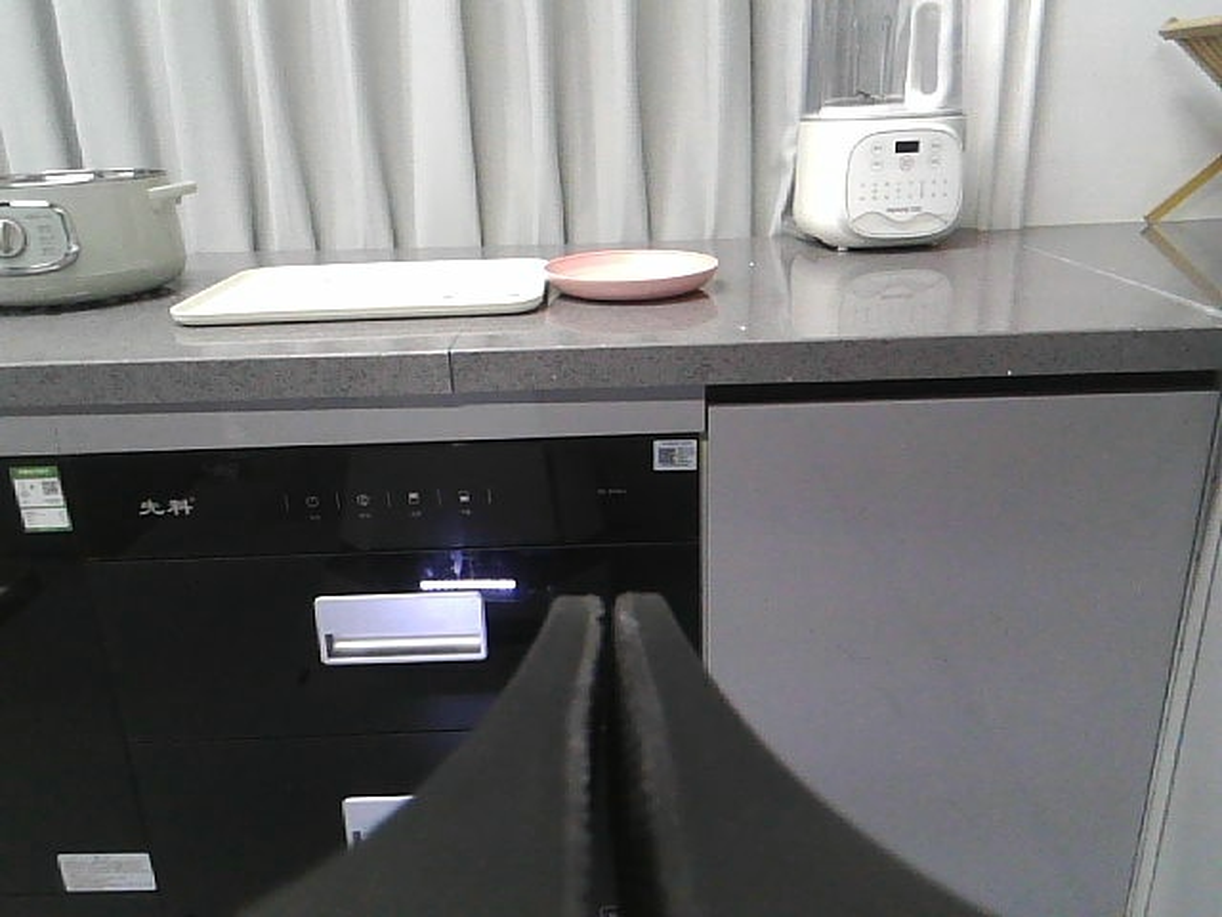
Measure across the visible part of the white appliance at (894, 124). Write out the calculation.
Physical size ~ 20.3 cm
Edges: (800, 124), (963, 124)
Apparent size = 963 - 800 = 163 px
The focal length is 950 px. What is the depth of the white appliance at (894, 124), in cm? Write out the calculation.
Distance from the camera = focal length * physical size / apparent size = 950 * 20.3 / 163 = 118.3 cm
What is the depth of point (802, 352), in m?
0.834
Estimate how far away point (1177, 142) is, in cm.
138.4
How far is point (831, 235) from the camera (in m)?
1.267
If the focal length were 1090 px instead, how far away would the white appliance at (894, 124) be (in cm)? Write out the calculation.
Distance from the camera = focal length * physical size / apparent size = 1090 * 20.3 / 163 = 135.7 cm
